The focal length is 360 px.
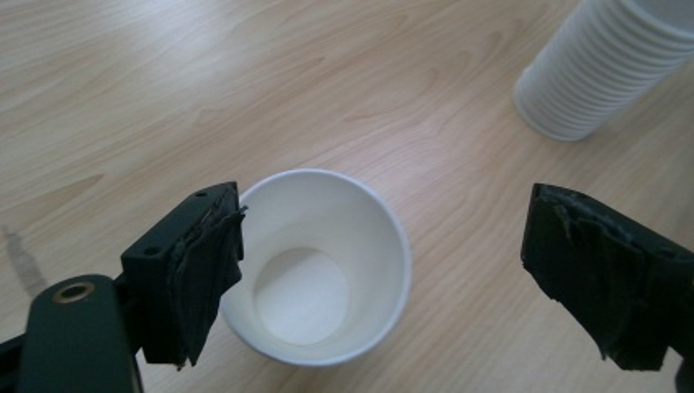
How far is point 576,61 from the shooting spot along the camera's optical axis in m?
0.234

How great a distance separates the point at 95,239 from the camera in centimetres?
19.2

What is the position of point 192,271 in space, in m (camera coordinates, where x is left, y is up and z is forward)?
(0.030, -0.015, 0.070)

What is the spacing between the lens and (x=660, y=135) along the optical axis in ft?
0.996

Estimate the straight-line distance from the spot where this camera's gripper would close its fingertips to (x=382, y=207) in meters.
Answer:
0.027

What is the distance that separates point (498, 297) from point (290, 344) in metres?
0.126

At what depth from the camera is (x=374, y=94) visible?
0.890ft

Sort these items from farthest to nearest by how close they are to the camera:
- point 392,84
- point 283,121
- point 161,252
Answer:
point 392,84 > point 283,121 > point 161,252

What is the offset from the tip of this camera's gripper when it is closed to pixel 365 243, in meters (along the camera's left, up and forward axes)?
(0.001, -0.015, 0.049)

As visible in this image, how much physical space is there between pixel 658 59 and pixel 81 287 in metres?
0.292

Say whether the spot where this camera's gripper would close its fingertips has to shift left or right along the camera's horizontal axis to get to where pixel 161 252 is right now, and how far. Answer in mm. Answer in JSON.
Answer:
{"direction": "left", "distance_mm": 44}

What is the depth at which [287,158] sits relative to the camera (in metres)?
0.234

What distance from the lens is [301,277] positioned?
0.655 ft

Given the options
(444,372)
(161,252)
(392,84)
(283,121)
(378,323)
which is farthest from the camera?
(392,84)

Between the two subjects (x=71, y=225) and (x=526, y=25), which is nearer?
(x=71, y=225)

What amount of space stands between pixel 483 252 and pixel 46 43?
328 mm

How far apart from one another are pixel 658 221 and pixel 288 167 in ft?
0.898

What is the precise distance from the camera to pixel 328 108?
25.8 centimetres

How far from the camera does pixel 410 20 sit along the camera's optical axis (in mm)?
316

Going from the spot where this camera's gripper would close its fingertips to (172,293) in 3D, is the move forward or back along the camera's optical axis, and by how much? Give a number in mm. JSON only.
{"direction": "back", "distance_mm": 47}

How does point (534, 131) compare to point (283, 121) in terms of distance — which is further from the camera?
point (534, 131)

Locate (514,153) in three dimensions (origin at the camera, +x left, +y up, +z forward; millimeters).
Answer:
(-129, 32, 268)

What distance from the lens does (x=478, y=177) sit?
25.2 cm

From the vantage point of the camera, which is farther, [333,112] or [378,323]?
[333,112]

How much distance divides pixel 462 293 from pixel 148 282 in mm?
187

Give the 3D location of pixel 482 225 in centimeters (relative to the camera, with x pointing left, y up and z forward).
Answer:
(-9.1, -2.0, 23.5)

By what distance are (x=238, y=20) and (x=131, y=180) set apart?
0.511 feet
